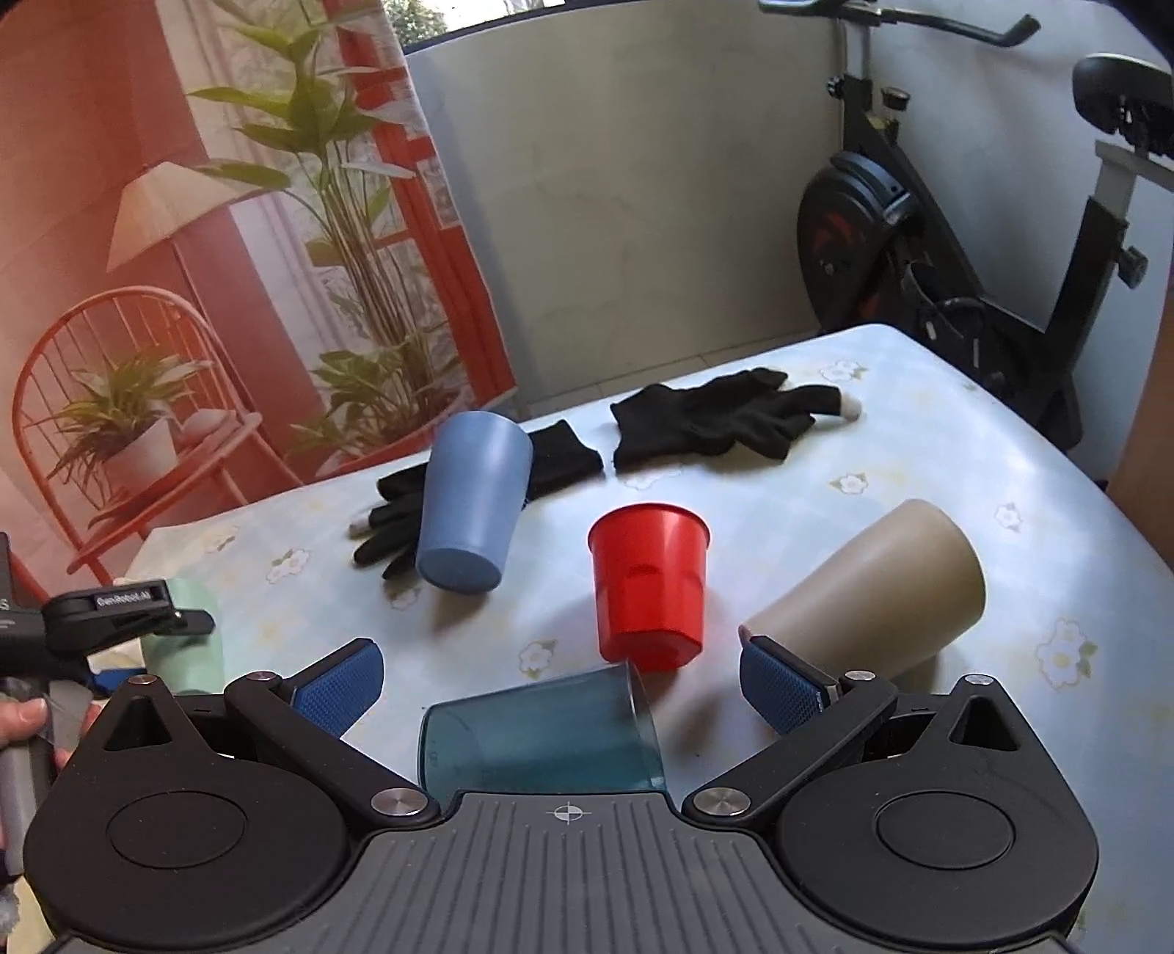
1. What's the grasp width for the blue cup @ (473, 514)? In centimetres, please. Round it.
6
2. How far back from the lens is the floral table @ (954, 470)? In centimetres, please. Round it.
30
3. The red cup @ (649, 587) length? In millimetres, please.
82
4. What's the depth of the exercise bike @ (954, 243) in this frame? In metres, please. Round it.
0.65
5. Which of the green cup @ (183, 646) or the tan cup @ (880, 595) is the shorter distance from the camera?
tan cup
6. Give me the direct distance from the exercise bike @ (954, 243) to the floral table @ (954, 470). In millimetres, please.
668
